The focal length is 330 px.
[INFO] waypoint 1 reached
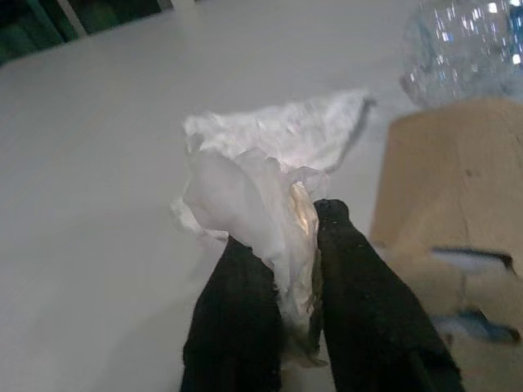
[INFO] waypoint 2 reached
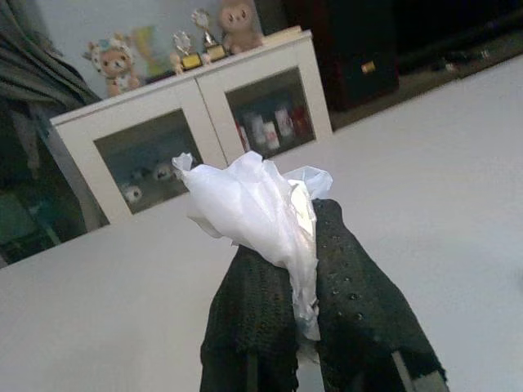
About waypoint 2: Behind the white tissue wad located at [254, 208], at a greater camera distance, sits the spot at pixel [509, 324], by 11.9 centimetres.
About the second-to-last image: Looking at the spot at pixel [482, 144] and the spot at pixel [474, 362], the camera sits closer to the spot at pixel [474, 362].
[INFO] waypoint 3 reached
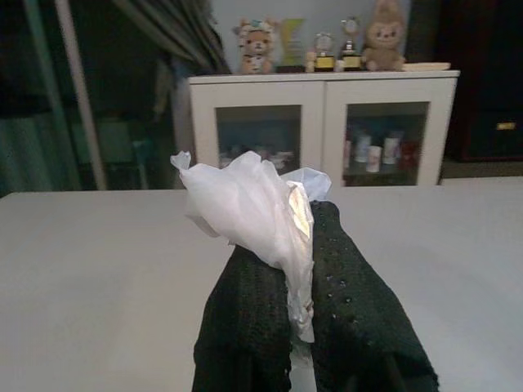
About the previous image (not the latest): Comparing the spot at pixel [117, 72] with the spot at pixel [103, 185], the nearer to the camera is the spot at pixel [103, 185].
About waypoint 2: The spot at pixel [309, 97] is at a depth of 96.3 centimetres.
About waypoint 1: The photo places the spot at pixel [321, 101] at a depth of 19.6 centimetres.
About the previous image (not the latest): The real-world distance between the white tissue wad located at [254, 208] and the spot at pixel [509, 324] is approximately 19.8 centimetres.
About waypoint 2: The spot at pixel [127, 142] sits 85.3 centimetres from the camera.
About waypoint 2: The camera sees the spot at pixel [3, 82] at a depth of 92.7 centimetres.
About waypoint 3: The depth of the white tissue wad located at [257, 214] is 6.9 centimetres.
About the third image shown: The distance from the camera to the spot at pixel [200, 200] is 7.2 centimetres.
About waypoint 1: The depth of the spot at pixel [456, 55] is 16.6 centimetres.
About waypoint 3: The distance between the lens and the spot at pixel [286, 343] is 6.0 centimetres.
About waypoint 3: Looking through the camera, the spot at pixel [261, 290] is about 6.3 centimetres away.
